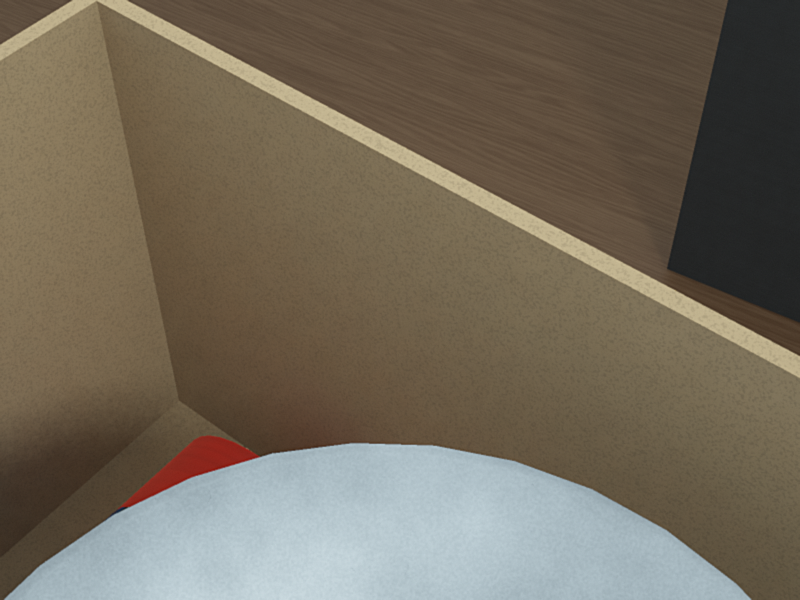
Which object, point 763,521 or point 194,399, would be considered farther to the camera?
point 194,399

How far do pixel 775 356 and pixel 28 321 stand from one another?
0.276 metres

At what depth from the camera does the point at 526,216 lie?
36.0 centimetres

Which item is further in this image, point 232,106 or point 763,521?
point 232,106

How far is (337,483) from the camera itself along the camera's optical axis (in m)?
0.339

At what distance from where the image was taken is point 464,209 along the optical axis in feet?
1.206

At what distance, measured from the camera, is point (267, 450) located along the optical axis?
0.558m

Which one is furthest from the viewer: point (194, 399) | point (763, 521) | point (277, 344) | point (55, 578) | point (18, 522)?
point (194, 399)

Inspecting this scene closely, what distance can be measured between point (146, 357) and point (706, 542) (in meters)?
0.261

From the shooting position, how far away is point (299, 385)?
19.73 inches

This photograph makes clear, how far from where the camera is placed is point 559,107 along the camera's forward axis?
7.104 ft

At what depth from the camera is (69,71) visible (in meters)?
0.432

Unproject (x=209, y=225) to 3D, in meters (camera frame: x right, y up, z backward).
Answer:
(-0.069, 0.027, -0.470)

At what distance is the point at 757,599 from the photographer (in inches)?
15.38

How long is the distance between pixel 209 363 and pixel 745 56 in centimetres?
121.7

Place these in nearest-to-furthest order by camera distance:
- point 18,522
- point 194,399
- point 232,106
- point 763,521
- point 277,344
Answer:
point 763,521
point 232,106
point 277,344
point 18,522
point 194,399

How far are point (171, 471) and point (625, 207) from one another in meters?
1.610

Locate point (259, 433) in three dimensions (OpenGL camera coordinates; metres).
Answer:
(-0.060, -0.057, -0.553)

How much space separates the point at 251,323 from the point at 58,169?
0.094 m

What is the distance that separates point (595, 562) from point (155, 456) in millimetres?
281

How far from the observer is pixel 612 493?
407 mm

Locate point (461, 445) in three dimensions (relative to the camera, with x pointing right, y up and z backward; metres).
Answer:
(0.021, -0.051, -0.449)

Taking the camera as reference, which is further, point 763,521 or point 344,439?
point 344,439
